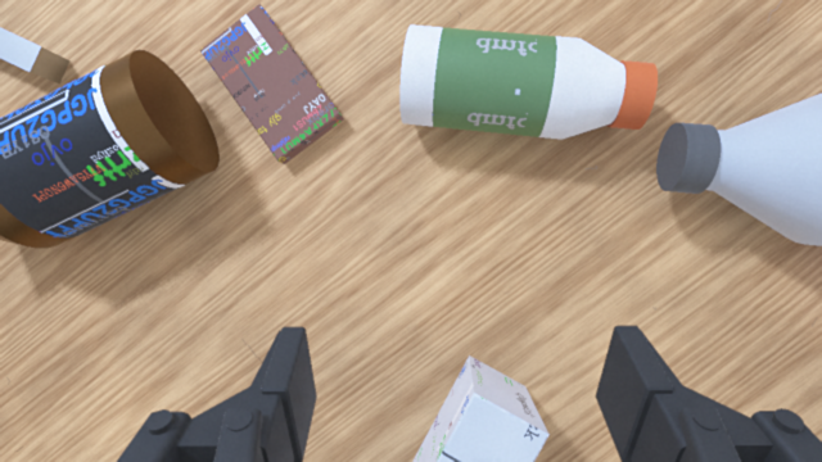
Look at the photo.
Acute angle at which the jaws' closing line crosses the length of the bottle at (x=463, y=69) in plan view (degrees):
7 degrees
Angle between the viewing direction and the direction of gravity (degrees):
6 degrees
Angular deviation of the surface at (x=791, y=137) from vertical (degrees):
57 degrees
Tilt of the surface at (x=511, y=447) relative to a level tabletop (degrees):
0 degrees
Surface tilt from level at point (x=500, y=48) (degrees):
22 degrees
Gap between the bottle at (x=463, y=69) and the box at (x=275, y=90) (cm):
3.4 centimeters
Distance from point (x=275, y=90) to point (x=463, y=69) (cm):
10.3 centimeters
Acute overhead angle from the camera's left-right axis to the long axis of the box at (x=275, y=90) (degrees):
54 degrees
